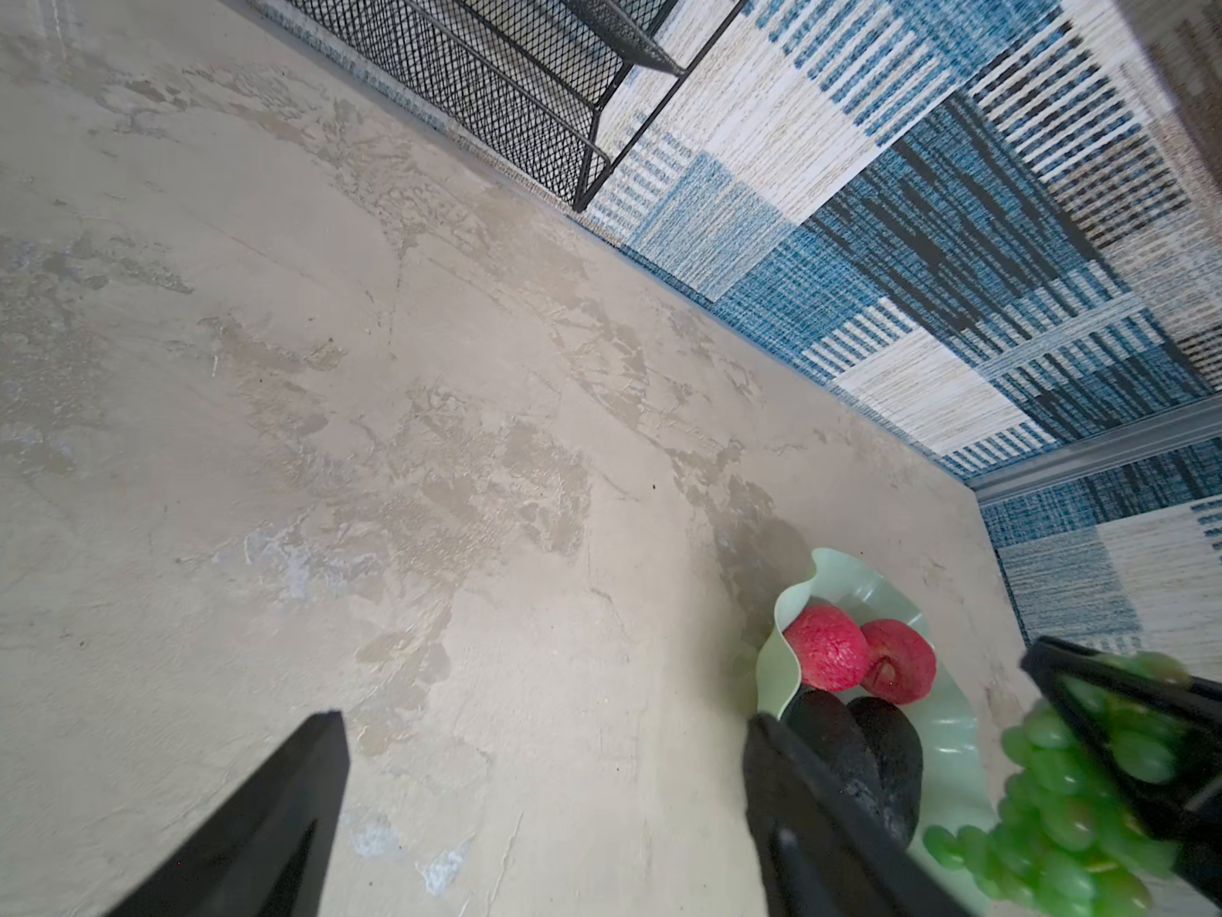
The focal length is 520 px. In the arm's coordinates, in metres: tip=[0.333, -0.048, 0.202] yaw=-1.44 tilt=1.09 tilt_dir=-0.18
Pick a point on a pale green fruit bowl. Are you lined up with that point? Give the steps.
Pale green fruit bowl: at (845, 584)
Where the gripper would land if lowered vertically: (321, 772)
Offset right in the picture: about 0.367 m
Offset up in the picture: about 0.119 m
Picture right, in the arm's axes = (cos(yaw), sin(yaw)) = (cos(-1.44), sin(-1.44)) = (0.130, -0.991)
Picture up, in the arm's axes = (-sin(yaw), cos(yaw)) = (0.991, 0.130)
Move = offset right * picture right + offset up * picture up = 0.367 * (0.130, -0.991) + 0.119 * (0.991, 0.130) = (0.166, -0.348) m
Target = tip + move = (0.333, -0.048) + (0.166, -0.348) = (0.499, -0.396) m
Distance to move = sqrt(0.166^2 + (-0.348)^2) = 0.386 m
Lined up (within 0.02 m)? 0.386 >= 0.02, so no
